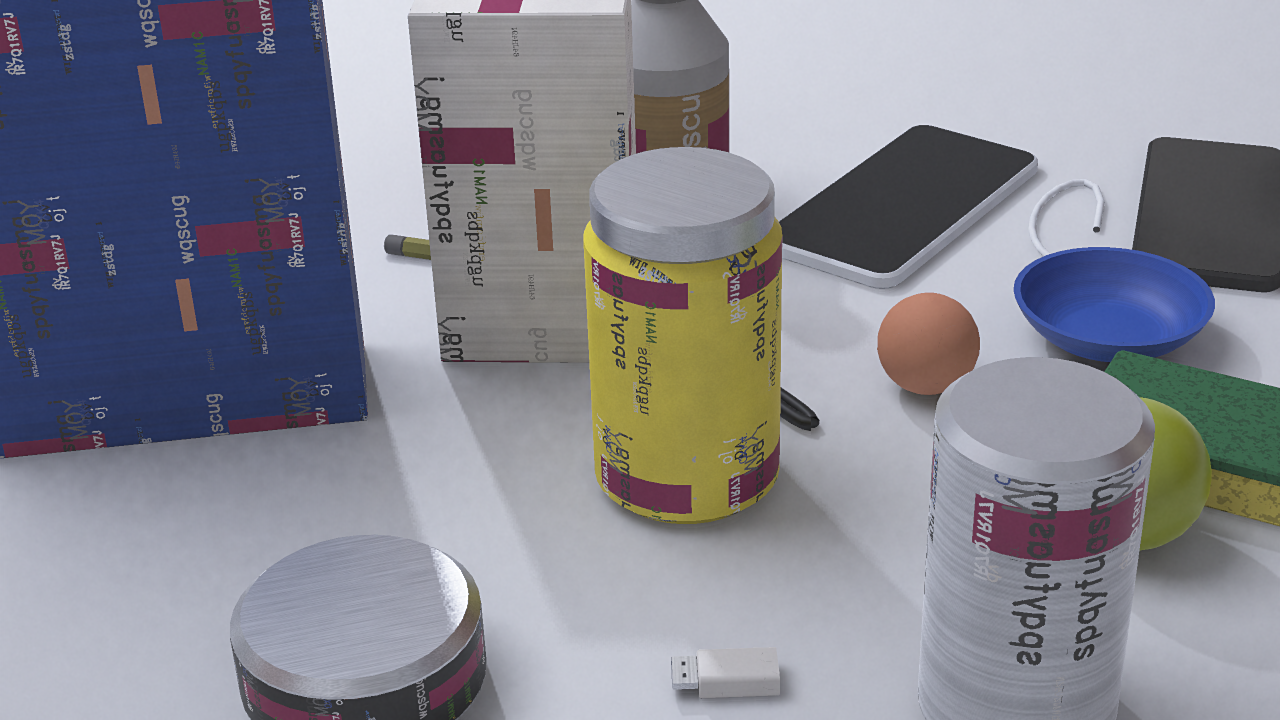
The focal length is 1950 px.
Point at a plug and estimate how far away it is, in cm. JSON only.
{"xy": [728, 672], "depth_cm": 66.5}
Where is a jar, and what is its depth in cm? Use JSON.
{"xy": [684, 333], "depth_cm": 70.0}
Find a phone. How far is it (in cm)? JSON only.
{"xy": [903, 205], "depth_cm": 95.3}
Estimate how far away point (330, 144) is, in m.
0.751
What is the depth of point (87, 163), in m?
0.741
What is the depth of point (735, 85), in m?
1.098
